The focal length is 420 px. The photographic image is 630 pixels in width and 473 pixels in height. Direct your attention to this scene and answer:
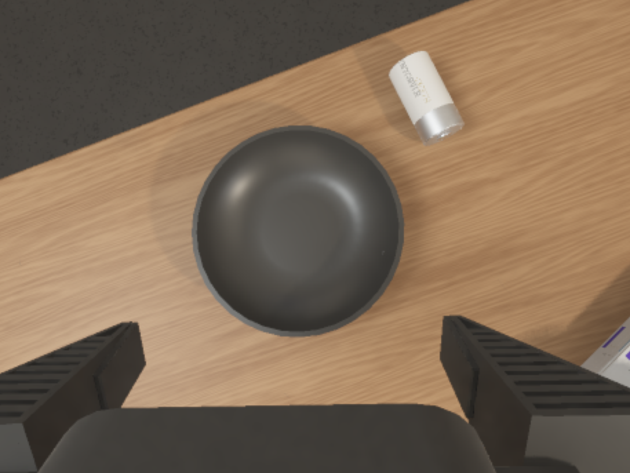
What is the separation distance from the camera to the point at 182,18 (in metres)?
1.019

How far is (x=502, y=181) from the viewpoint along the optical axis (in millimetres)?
265

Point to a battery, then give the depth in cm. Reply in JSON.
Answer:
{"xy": [425, 98], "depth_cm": 24.8}

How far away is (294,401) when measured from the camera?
0.259 meters

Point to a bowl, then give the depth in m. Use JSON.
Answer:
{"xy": [298, 230], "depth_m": 0.266}

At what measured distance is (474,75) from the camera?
0.273 metres

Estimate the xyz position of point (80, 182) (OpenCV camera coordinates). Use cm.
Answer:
(-15.8, -3.6, 28.2)

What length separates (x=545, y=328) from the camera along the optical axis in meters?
0.254

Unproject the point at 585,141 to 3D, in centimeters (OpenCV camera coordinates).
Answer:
(16.6, -5.9, 26.4)

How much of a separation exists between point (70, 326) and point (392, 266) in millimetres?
208

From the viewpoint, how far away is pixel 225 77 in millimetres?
996

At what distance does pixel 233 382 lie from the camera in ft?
0.860

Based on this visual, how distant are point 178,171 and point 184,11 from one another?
36.47 inches

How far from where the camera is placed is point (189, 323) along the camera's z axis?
0.268 meters

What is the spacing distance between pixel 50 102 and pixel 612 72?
1.142 metres
